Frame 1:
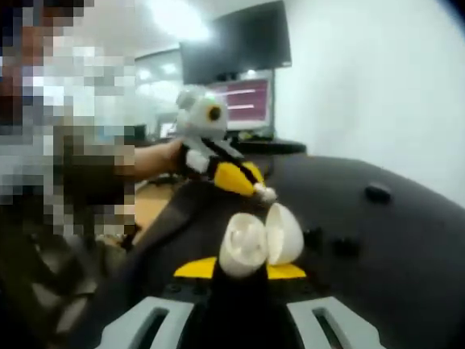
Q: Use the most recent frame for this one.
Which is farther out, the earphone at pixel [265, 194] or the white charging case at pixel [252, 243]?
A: The earphone
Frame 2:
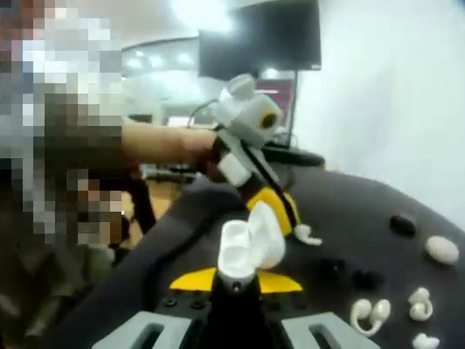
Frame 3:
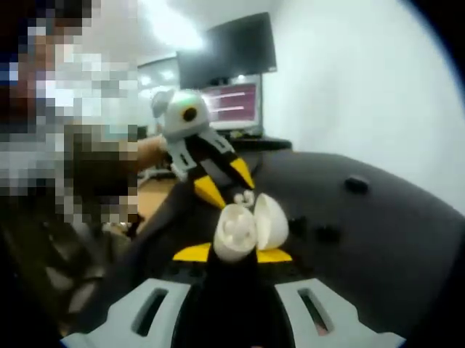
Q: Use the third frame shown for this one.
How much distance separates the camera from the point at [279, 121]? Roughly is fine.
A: About 63 in
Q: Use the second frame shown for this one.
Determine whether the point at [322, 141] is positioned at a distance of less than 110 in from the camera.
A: Yes
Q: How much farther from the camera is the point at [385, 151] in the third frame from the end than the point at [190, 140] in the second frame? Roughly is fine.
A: 9 in
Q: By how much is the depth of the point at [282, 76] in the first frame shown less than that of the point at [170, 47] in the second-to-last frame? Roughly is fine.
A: 20 in
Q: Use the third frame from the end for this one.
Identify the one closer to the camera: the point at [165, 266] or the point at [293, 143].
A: The point at [165, 266]
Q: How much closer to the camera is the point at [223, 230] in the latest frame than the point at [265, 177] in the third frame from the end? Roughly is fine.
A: 10 in
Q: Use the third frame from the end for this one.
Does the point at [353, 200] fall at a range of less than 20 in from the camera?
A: Yes
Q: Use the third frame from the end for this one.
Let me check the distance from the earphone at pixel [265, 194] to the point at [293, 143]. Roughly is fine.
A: About 52 in
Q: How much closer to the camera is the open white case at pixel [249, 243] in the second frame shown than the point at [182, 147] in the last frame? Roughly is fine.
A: 5 in
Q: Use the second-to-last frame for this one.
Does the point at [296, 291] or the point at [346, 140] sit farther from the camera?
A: The point at [346, 140]
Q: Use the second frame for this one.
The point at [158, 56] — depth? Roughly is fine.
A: About 90 in
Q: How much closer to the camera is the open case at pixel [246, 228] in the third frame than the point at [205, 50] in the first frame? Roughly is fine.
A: 25 in
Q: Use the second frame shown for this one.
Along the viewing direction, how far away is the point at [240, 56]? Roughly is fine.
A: About 29 in
